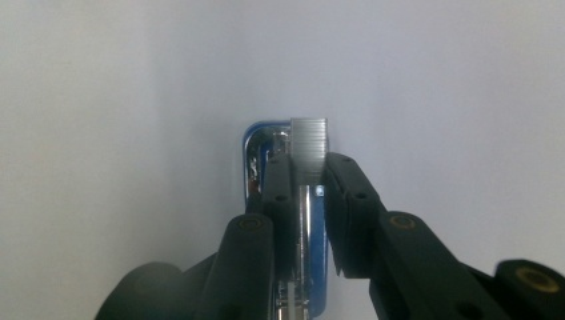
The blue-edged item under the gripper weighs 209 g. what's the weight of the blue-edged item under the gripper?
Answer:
It weighs 209 g.
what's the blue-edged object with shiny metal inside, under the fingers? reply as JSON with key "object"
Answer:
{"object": "stapler"}
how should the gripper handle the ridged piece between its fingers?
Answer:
Grip it lightly by its sides and keep it straight so it doesn't bend or break apart.
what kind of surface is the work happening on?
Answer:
It's a plain, pale, off-white surface with nothing else lying on it.
Determine the distance from the point at (164, 148) to the staple strip near (309, 142). (Unit: inches) No need to be exact.
Answer:
5 inches
